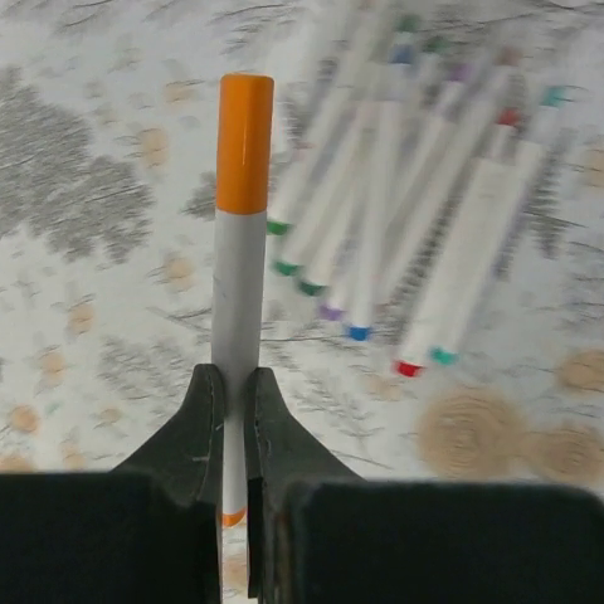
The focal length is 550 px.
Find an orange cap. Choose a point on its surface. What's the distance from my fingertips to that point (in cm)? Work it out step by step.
Where the fingertips would meet: at (238, 375), depth ≈ 14.9 cm
Orange cap: at (246, 106), depth ≈ 11.9 cm
Ahead = object depth - fingertip depth = 11.9 - 14.9 = -3.0 cm
Right of the fingertips ≈ 0.2 cm
Down from the fingertips ≈ -6.3 cm
Distance = sqrt(ahead^2 + right^2 + down^2) = sqrt((-3.0)^2 + 0.2^2 + (-6.3)^2) = 7.0 cm
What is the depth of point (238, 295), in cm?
13.2
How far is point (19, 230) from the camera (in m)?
0.282
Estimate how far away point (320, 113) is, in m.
0.217
